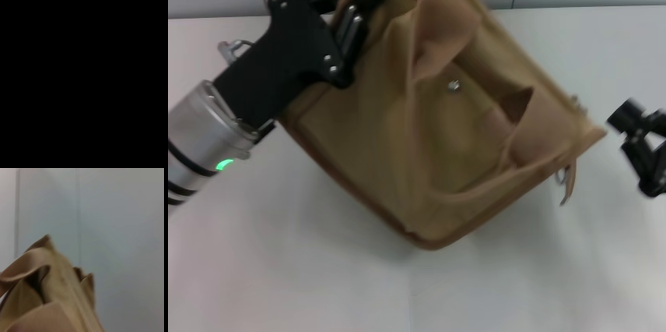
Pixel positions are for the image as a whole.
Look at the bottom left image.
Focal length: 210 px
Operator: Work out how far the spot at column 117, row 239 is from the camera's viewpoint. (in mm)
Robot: It's roughly 505 millimeters from the lens.
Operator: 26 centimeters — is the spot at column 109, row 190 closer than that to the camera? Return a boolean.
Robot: false
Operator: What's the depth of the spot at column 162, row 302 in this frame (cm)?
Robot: I'd estimate 45.6 centimeters.
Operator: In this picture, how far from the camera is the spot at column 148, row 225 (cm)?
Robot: Approximately 46.0 centimeters.
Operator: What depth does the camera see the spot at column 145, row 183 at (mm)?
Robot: Somewhere near 466 millimeters.
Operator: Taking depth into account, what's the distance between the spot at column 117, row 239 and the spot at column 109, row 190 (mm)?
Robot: approx 126 millimeters
